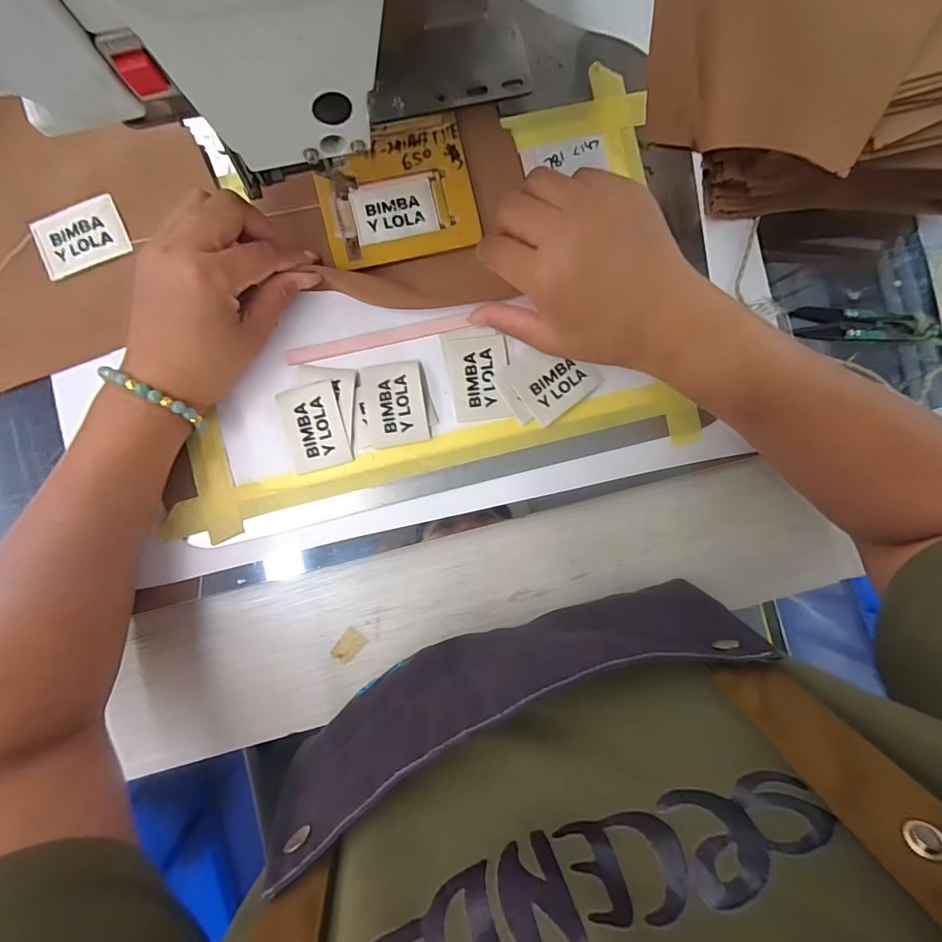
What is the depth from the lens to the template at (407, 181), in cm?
29.9
